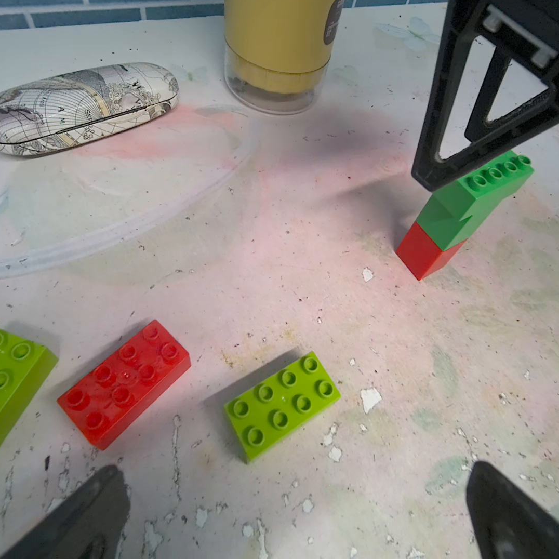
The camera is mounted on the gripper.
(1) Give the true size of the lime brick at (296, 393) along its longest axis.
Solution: Roughly 6.1cm
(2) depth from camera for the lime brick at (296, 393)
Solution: Roughly 20.7cm
